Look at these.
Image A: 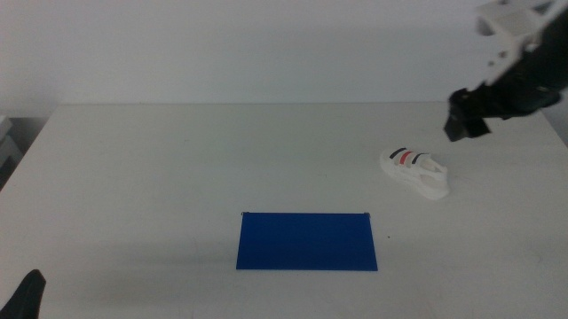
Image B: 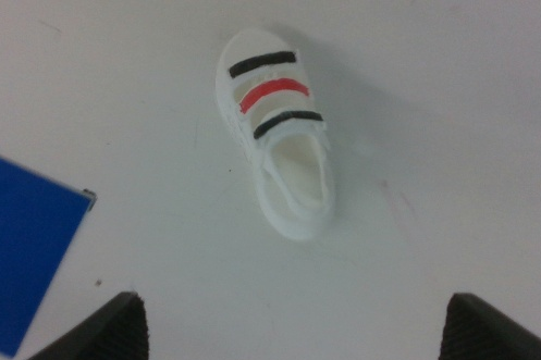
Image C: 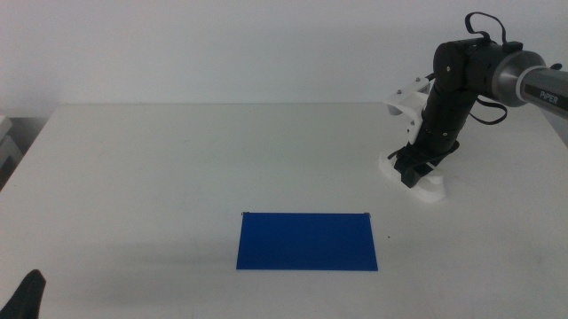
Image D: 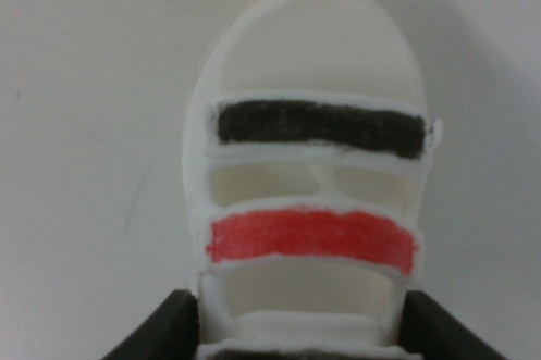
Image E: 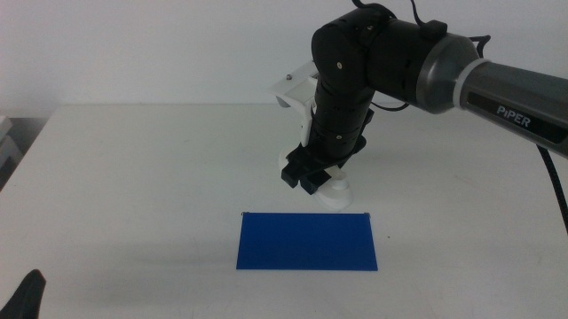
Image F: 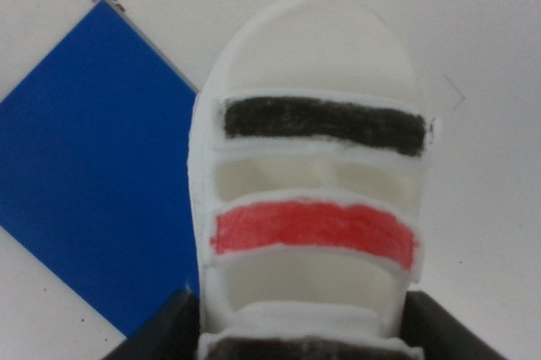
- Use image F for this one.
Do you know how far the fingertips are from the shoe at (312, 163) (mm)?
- It measures 49 mm.
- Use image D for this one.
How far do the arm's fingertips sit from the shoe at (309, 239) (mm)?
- roughly 41 mm
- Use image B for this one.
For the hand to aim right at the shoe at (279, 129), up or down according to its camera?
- Up.
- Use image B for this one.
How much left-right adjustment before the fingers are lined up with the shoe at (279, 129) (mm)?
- About 1 mm left.
